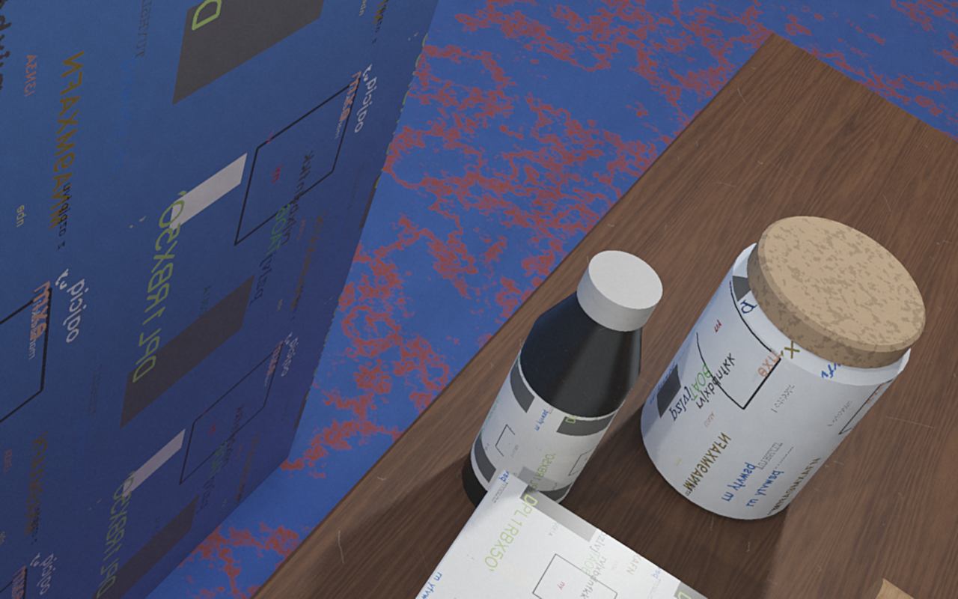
<question>30 cm: is the jar at (x=781, y=366) farther than that from the camera?</question>
<answer>Yes.</answer>
<question>what is distance between the jar at (x=781, y=366) and the bottle at (x=566, y=381)
Answer in centimetres.</question>
<answer>9.9 cm.</answer>
<question>Find the distance between the bottle at (x=566, y=381) and the camera. Answer in centimetres.</question>
<answer>48.6 cm.</answer>
<question>Which is further into the scene, the surface at (x=513, y=404) or the surface at (x=72, y=440)?</question>
<answer>The surface at (x=72, y=440).</answer>
<question>Depth-wise, the surface at (x=462, y=538) or the surface at (x=449, y=528): which comes first?</question>
<answer>The surface at (x=462, y=538).</answer>
<question>What is the depth value of the surface at (x=459, y=525), in centimetres?</question>
<answer>54.7 cm.</answer>
<question>Where along the depth axis is the surface at (x=338, y=582), counting from the camera, in centimetres?</question>
<answer>51.0 cm.</answer>
<question>Work out how far the surface at (x=763, y=312) is from the camera's viewpoint. Answer in centimetres.</question>
<answer>52.5 cm.</answer>
